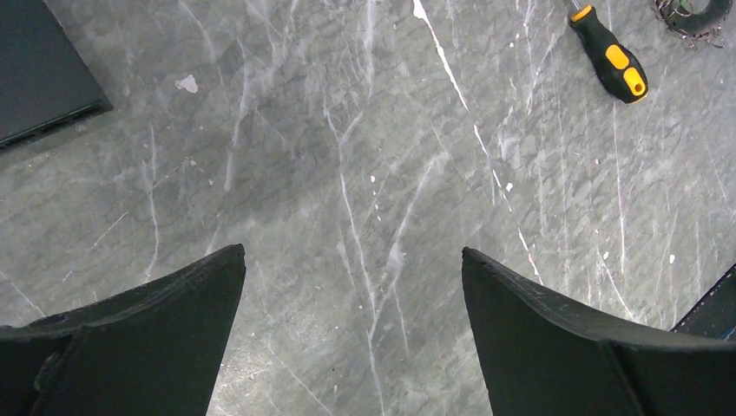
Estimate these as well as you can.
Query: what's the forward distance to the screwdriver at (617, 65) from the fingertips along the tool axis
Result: 23.5 cm.
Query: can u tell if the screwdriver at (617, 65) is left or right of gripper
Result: Right.
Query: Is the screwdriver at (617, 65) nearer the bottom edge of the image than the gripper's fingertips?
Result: No.
